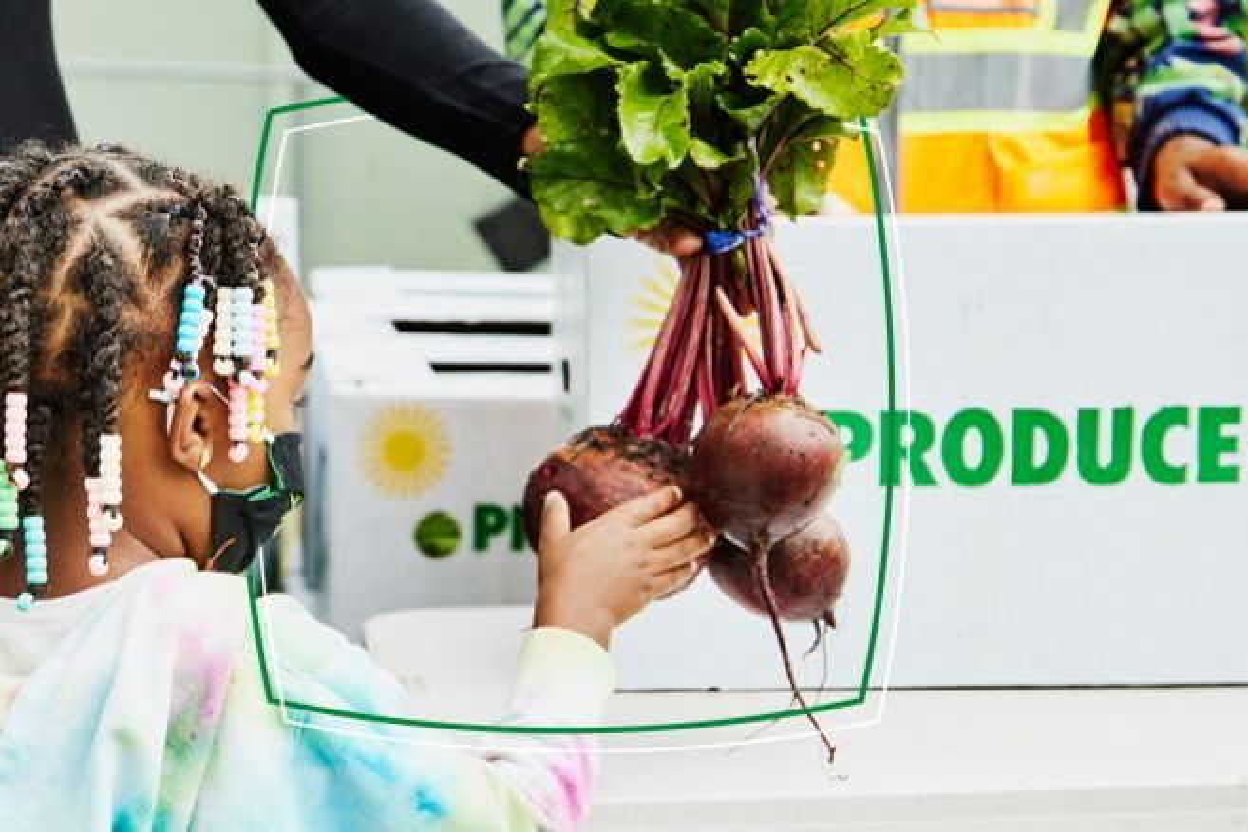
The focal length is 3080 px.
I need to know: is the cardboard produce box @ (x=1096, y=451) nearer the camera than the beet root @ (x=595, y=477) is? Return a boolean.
False
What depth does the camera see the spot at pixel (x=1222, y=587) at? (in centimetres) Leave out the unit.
173.5
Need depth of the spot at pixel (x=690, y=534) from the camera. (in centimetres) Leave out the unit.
138.0
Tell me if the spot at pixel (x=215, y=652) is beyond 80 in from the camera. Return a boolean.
False
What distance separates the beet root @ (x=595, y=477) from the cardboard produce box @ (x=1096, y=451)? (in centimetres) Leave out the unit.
44.5
